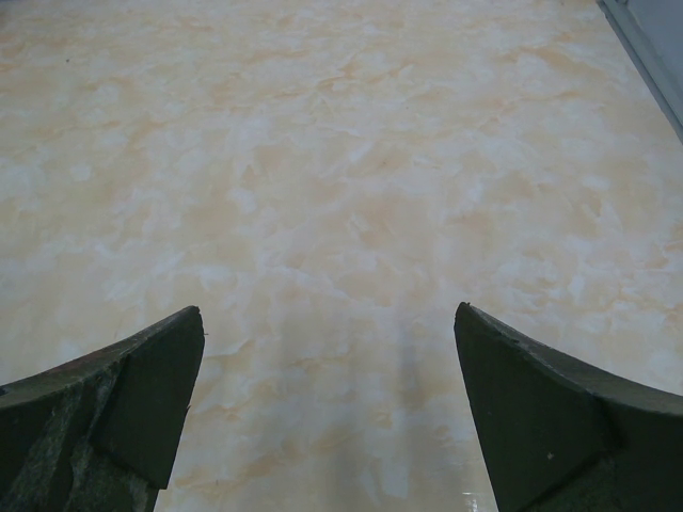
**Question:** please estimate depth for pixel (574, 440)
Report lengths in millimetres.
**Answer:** 77 millimetres or so.

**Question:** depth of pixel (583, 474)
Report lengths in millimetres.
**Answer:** Around 74 millimetres.

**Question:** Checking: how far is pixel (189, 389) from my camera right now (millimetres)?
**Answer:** Around 133 millimetres.

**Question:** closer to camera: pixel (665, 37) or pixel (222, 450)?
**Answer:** Pixel (222, 450) is closest.

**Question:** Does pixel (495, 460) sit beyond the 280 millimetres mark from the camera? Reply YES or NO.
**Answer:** NO.

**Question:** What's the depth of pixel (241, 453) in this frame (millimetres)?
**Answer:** 199 millimetres, roughly.

